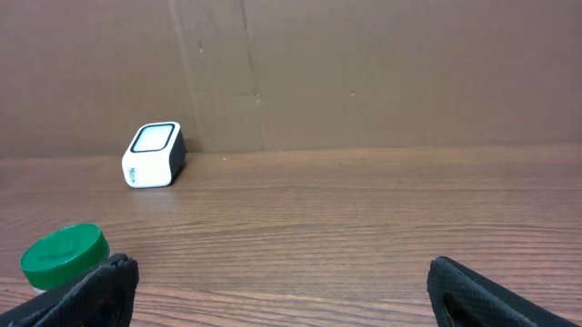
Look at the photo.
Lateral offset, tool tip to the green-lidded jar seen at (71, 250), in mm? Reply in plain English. The arm's lateral step to align the jaws with the green-lidded jar seen at (71, 250) is 204 mm left.
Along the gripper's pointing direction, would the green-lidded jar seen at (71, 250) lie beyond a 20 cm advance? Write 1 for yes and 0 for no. 0
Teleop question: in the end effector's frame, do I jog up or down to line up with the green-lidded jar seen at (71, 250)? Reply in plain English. For pointing at the green-lidded jar seen at (71, 250), the required vertical shift in the gripper frame is down.
